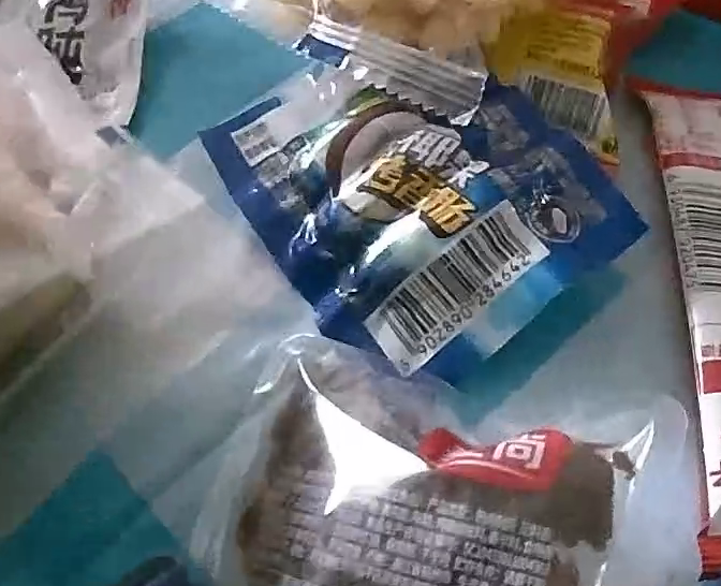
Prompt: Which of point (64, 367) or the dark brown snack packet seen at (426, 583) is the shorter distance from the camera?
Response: Closer: the dark brown snack packet seen at (426, 583)

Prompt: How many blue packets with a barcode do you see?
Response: There is one blue packet with a barcode.

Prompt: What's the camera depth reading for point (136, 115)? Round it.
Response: The depth is 22 centimeters.

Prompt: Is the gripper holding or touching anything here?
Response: I can't make out any clear gripper fingers in the frame, so I can't tell that it's holding or touching anything.

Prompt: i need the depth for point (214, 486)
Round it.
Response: The camera is 16 centimeters from point (214, 486).

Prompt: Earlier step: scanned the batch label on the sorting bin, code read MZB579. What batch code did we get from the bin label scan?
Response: The batch code was MZB579.

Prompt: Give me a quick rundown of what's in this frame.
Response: Several packaged snacks with Chinese lettering, some in clear wrappers, lie close together on a teal and pale grey surface.

